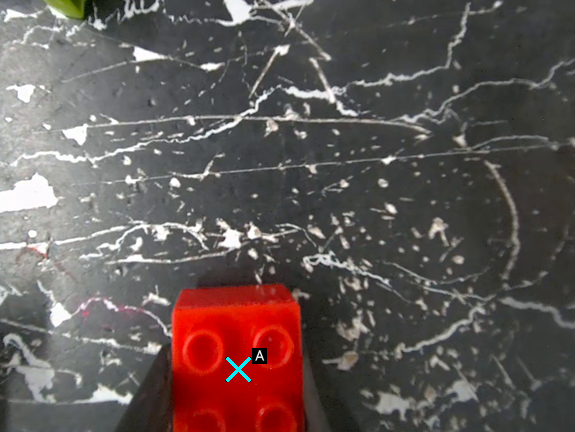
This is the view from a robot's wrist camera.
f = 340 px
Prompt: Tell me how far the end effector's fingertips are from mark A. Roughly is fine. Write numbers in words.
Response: Fourteen millimetres

